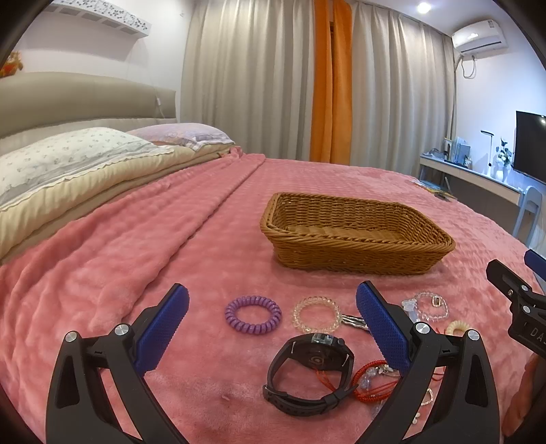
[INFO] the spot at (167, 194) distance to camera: 48.6 centimetres
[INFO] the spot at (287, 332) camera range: 17.7 centimetres
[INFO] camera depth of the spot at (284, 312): 20.2 centimetres
